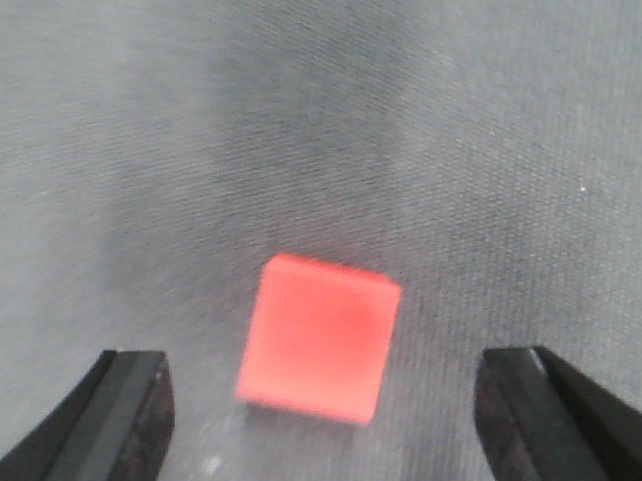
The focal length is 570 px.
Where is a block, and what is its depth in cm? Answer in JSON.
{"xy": [323, 315], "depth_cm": 15.1}
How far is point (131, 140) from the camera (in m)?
0.170
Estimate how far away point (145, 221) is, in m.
0.170
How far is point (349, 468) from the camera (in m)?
0.172
